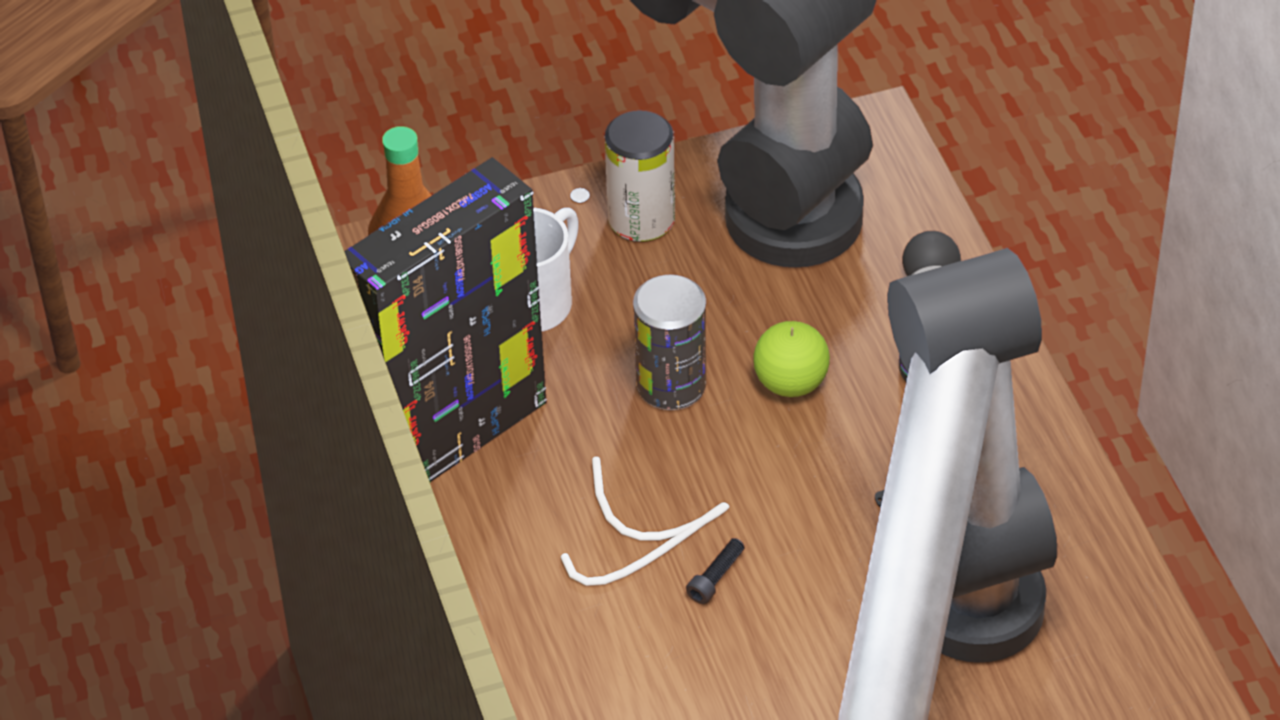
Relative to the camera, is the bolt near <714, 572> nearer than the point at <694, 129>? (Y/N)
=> Y
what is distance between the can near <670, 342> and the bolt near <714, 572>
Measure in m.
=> 0.22
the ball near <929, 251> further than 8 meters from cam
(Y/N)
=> N
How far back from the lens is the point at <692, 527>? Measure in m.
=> 2.99
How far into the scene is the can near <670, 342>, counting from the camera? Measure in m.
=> 3.02
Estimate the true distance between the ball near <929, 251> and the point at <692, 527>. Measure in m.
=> 0.38
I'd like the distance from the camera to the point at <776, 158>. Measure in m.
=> 3.12
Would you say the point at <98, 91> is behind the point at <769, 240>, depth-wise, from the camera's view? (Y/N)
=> Y
